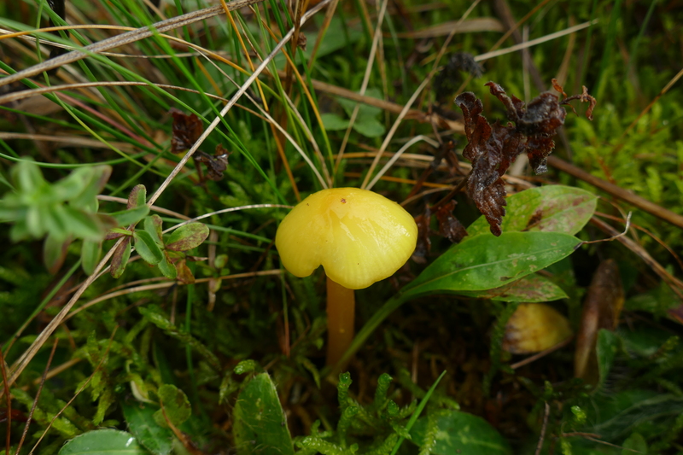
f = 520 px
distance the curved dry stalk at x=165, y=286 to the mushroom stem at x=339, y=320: 4.7 cm
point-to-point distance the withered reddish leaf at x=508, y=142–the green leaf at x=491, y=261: 2.7 cm
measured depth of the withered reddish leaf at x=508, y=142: 10.1 cm
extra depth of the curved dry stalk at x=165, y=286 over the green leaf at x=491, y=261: 2.2 cm
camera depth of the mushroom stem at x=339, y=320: 12.2 cm
